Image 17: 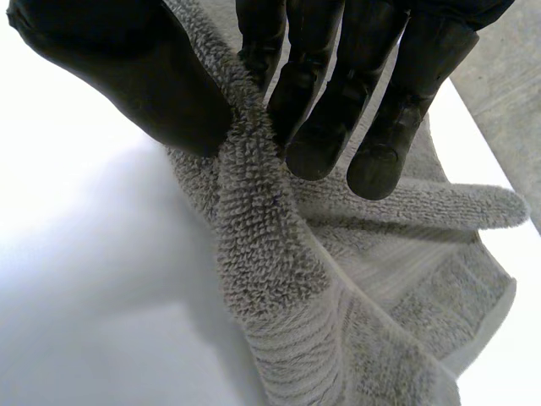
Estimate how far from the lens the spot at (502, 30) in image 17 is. About 52.6 centimetres.
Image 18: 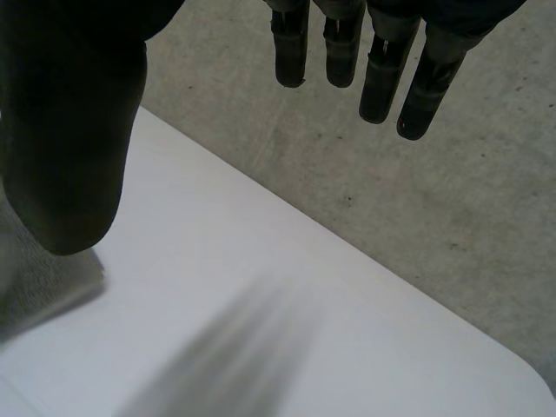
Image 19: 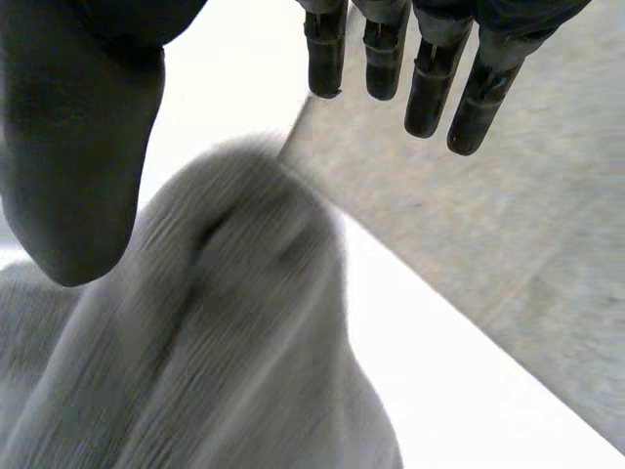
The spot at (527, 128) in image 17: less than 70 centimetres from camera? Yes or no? Yes.
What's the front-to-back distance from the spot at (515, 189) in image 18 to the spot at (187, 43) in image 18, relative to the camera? About 18.1 centimetres.
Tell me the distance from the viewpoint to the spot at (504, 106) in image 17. About 52.5 centimetres.
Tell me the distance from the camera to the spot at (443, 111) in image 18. About 56.7 centimetres.
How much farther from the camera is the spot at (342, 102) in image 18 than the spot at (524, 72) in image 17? 12.8 centimetres.
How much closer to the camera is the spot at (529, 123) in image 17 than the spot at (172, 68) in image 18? 26.1 centimetres.
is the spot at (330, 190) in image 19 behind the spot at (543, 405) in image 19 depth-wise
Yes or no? Yes.
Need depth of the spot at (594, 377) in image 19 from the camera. About 51.6 centimetres.
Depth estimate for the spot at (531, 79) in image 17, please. About 49.7 centimetres.
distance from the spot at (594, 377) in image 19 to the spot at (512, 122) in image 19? About 38.1 centimetres.
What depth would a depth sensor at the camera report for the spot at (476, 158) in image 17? About 49.3 centimetres.
